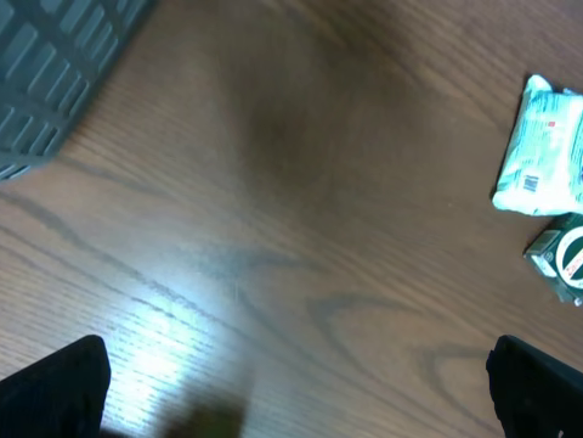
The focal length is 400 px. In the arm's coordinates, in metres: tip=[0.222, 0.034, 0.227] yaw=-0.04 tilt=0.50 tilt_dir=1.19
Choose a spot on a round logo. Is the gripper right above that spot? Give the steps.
Round logo: at (582, 257)
Going straight down, the gripper lands at: (244, 262)
Error right in the image: about 0.302 m
Error up in the image: about 0.005 m
Image right, in the arm's axes = (cos(yaw), sin(yaw)) = (cos(-0.04), sin(-0.04)) = (0.999, -0.040)
Image up, in the arm's axes = (-sin(yaw), cos(yaw)) = (0.040, 0.999)
Move = error right * image right + error up * image up = 0.302 * (0.999, -0.040) + 0.005 * (0.040, 0.999) = (0.302, -0.007) m
New position = tip + move = (0.222, 0.034) + (0.302, -0.007) = (0.524, 0.027) m
Distance to move = sqrt(0.302^2 + (-0.007)^2) = 0.302 m
Lined up (within 0.02 m)? 0.302 >= 0.02, so no
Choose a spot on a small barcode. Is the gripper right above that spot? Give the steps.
Small barcode: at (531, 180)
Going straight down, the gripper lands at: (244, 262)
Error right in the image: about 0.247 m
Error up in the image: about 0.073 m
Image right, in the arm's axes = (cos(yaw), sin(yaw)) = (cos(-0.04), sin(-0.04)) = (0.999, -0.040)
Image up, in the arm's axes = (-sin(yaw), cos(yaw)) = (0.040, 0.999)
Move = error right * image right + error up * image up = 0.247 * (0.999, -0.040) + 0.073 * (0.040, 0.999) = (0.250, 0.063) m
New position = tip + move = (0.222, 0.034) + (0.250, 0.063) = (0.472, 0.097) m
Distance to move = sqrt(0.250^2 + 0.063^2) = 0.258 m
Lined up (within 0.02 m)? 0.258 >= 0.02, so no
